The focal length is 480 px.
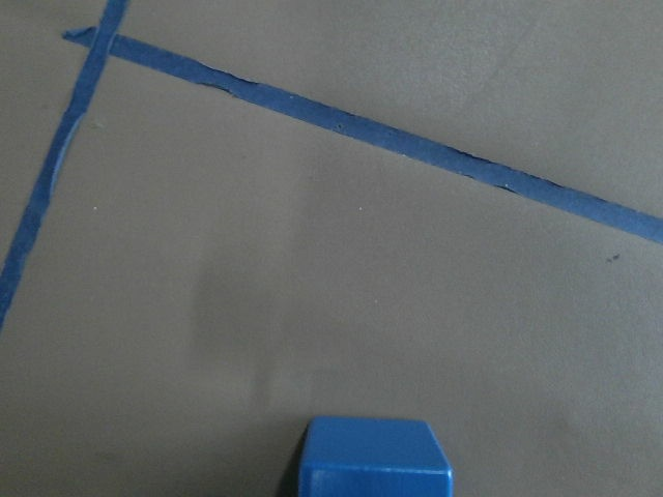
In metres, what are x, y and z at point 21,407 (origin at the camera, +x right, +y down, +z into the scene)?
(-0.137, 0.071, 0.210)

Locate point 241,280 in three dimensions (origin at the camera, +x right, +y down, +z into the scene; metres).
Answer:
(-0.040, 0.015, 0.211)

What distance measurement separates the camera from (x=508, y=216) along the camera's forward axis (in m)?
0.209

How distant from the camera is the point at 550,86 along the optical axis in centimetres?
21.0

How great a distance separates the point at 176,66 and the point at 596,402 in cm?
23.5

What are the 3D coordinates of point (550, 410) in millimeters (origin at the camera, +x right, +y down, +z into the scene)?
(94, 70, 206)

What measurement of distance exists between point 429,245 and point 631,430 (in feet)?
0.383

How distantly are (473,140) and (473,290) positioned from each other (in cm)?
6.6

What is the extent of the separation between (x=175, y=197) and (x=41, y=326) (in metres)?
0.082

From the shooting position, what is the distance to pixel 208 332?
210 millimetres

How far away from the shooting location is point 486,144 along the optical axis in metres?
0.210

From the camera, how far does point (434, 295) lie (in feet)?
0.684

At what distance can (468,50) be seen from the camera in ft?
0.695

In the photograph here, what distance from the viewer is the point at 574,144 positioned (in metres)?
0.209

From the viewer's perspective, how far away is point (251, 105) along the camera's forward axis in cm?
21.3

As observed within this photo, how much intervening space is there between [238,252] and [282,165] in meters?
0.043

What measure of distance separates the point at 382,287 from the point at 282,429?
0.075 m

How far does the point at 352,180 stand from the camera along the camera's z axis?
21.1 cm
